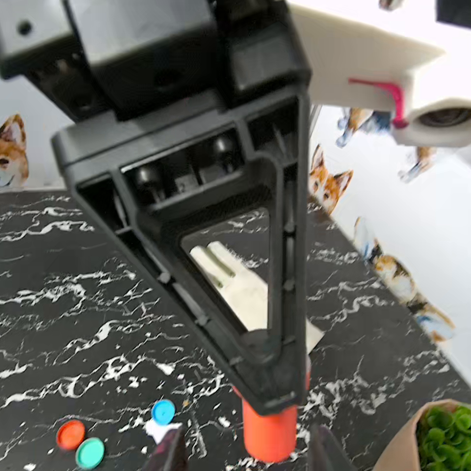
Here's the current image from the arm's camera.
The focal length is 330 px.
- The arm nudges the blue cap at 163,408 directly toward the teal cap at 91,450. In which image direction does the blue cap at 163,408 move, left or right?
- Left.
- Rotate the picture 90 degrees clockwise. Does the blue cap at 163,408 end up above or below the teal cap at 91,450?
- Below.
